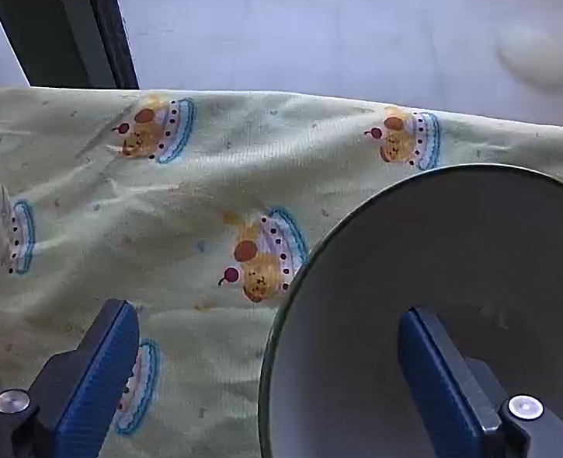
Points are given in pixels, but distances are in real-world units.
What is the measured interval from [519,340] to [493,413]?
7.3 cm

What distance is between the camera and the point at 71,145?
200 millimetres

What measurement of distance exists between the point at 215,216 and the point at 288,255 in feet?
0.11

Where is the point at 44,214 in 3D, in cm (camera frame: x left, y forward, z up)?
(10.0, 18.4, 0.5)

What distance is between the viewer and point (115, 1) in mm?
395

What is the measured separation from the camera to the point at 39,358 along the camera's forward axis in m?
0.16

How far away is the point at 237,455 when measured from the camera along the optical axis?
148 millimetres

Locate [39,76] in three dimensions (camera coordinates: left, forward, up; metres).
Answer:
(0.231, 0.395, 0.141)

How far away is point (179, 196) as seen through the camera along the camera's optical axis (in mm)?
190

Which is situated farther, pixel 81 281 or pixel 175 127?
pixel 175 127

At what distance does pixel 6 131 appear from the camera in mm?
203

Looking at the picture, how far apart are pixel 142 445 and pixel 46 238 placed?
9.1 cm

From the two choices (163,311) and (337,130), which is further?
(337,130)

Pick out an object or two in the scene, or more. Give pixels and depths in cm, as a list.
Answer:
- yellow cartoon-print cloth (199, 201): 19.0 cm

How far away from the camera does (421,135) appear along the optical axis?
208mm

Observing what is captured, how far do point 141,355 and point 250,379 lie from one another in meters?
0.04

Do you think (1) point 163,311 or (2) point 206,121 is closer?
(1) point 163,311

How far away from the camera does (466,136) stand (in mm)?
210
